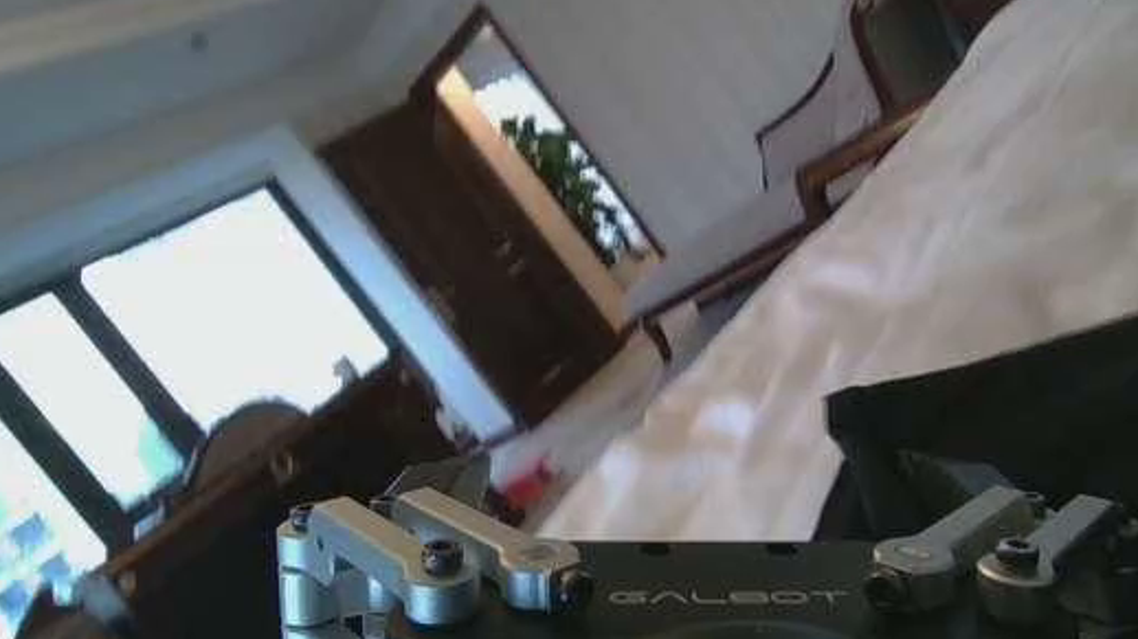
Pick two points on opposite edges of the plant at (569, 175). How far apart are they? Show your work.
Physical size ≈ 95.0 cm
Edges: (526, 119), (622, 244)
Apparent size = sqrt((622 - 526)^2 + (244 - 119)^2) = 158 px
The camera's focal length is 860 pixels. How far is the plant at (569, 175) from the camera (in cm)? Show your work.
Distance from the camera = focal length * physical size / apparent size = 860 * 95.0 / 158 = 517.1 cm
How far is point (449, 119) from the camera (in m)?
5.279
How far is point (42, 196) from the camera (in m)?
3.851
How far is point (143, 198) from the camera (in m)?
4.161
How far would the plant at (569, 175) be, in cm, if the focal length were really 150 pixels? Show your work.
Distance from the camera = focal length * physical size / apparent size = 150 * 95.0 / 158 = 90.2 cm
